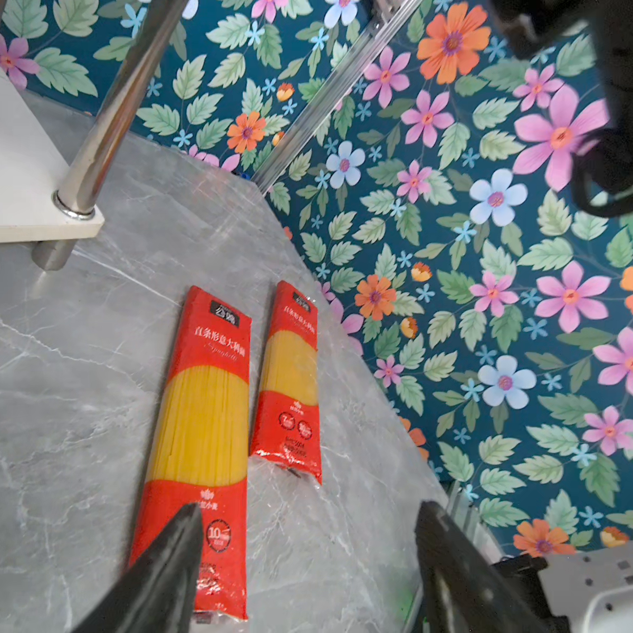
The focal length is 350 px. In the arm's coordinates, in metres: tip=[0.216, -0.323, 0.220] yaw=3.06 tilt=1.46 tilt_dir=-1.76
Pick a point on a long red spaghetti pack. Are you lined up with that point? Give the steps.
Long red spaghetti pack: at (205, 438)
Going straight down, the gripper lands: below the image
Gap right in the image ≈ 0.043 m
Gap up in the image ≈ 0.149 m
Image right, in the arm's axes = (cos(yaw), sin(yaw)) = (cos(3.06), sin(3.06)) = (-0.997, 0.082)
Image up, in the arm's axes = (-sin(yaw), cos(yaw)) = (-0.082, -0.997)
Move = gap right × image right + gap up × image up = 0.043 × (-0.997, 0.082) + 0.149 × (-0.082, -0.997) = (-0.055, -0.145) m
Goal = tip + move = (0.216, -0.323) + (-0.055, -0.145) = (0.161, -0.468) m
Distance to move = √((-0.055)² + (-0.145)²) = 0.155 m
Lined up (within 0.02 m)? 0.155 ≥ 0.02, so no
